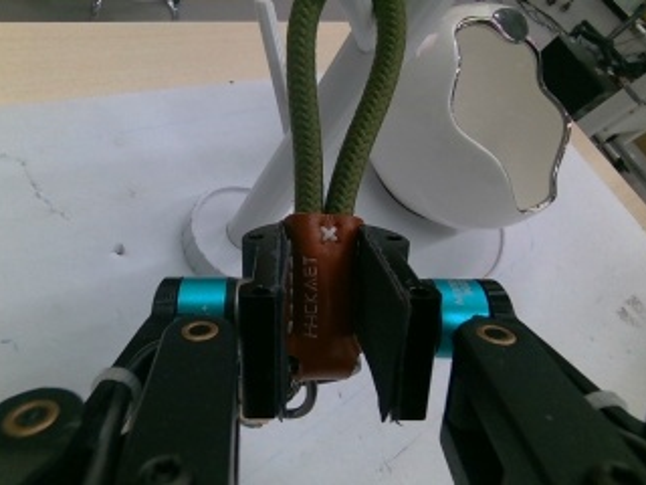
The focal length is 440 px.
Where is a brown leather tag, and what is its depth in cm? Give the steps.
Pixel: (321, 233)
Opposite edges: (323, 215), (323, 378)
Size in the image = 378 − 215 = 163 px
True size ≈ 3.6 cm
Distance = focal length × true size / size in the image = 440 × 3.6 / 163 = 9.7 cm
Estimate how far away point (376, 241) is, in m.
0.088
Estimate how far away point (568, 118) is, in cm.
27.9
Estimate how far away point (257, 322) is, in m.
0.075
